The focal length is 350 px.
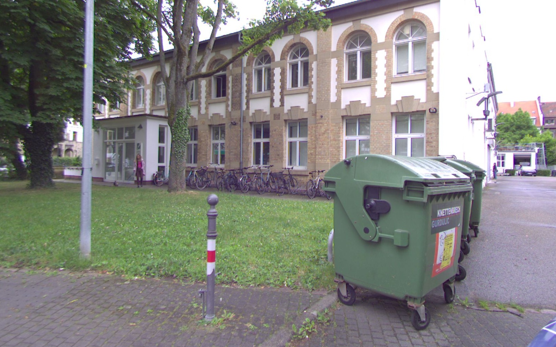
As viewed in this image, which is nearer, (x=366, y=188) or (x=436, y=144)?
(x=366, y=188)

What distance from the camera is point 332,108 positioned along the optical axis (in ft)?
49.0

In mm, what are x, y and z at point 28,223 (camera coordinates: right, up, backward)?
(-4545, -883, -6339)

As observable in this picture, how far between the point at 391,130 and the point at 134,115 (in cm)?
1342

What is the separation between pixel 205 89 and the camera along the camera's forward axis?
19.1 meters

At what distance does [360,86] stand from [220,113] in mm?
7829

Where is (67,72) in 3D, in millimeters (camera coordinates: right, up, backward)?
(-7698, 3551, -12488)

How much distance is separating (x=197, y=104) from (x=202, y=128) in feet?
4.45

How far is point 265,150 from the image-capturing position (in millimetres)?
20891

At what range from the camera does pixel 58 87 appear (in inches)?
493

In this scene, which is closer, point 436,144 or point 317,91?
point 436,144

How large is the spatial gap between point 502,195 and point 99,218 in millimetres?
16405

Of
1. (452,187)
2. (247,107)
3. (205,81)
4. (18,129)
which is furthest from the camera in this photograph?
(205,81)

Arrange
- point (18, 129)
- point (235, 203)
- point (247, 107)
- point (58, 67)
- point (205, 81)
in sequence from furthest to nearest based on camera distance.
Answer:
point (205, 81) > point (247, 107) > point (18, 129) > point (58, 67) > point (235, 203)

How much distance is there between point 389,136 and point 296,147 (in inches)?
173

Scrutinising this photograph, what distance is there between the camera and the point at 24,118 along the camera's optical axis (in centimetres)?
1181

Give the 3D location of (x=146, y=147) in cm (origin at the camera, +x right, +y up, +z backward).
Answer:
(-720, 139, -1893)

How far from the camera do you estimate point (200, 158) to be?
19434 mm

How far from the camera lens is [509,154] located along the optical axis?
58.3 m

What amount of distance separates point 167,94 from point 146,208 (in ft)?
19.0

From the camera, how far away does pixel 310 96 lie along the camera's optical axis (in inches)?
610

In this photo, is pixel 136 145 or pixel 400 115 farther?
pixel 136 145

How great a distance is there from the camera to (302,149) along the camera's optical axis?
16675 mm
